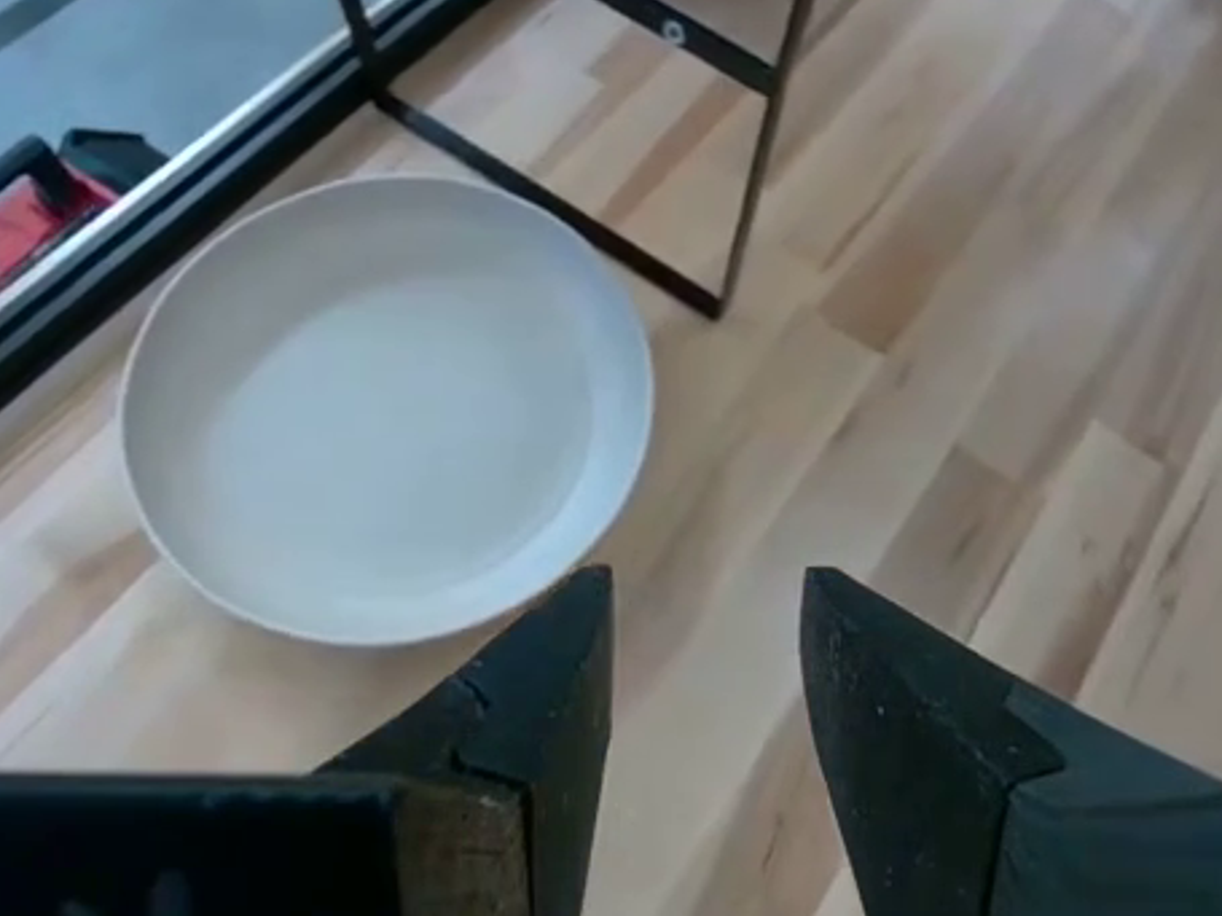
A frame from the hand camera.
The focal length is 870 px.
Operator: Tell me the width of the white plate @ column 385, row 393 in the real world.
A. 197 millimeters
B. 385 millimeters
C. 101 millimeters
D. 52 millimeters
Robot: A.
